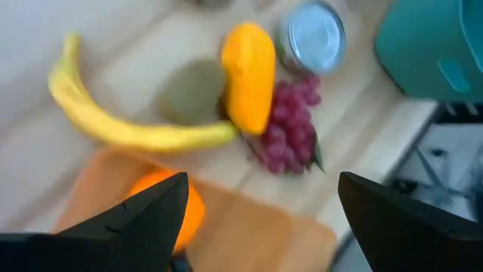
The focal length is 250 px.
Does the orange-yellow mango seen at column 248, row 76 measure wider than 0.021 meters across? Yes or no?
yes
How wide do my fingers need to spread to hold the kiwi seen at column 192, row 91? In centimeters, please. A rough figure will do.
Looks like 7 centimeters.
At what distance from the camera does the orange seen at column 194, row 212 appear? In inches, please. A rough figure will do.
That's 8 inches.
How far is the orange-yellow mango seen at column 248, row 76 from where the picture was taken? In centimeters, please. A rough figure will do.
It's roughly 23 centimeters from the lens.
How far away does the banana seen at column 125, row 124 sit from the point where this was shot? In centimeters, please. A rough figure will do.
21 centimeters, roughly.
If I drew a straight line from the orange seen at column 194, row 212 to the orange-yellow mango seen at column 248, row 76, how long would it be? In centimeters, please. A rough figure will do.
13 centimeters
